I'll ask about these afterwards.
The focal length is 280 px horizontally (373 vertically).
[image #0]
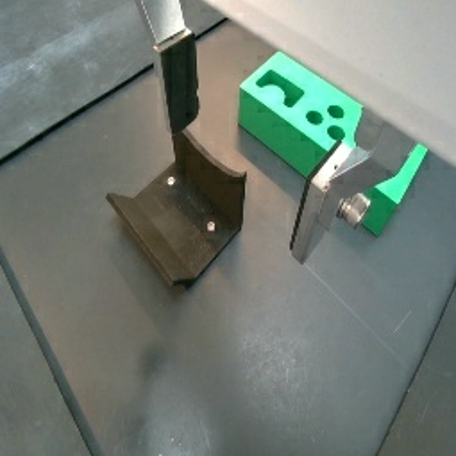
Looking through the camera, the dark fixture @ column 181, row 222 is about 0.339 metres away.
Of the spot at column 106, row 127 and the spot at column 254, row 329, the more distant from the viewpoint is the spot at column 106, row 127.
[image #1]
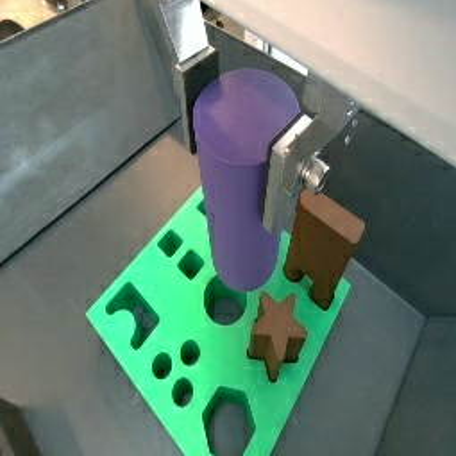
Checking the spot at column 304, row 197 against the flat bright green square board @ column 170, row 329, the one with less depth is the spot at column 304, row 197.
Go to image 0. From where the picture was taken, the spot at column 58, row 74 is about 0.413 metres away.
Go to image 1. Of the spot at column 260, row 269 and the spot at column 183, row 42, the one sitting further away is the spot at column 260, row 269.
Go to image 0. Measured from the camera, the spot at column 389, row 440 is 0.242 metres away.
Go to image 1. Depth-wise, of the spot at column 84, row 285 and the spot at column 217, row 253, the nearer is the spot at column 217, row 253.
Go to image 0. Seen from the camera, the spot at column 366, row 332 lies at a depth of 0.293 metres.
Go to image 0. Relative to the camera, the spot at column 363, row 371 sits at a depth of 0.276 metres.
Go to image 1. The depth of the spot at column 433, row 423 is 0.290 metres.
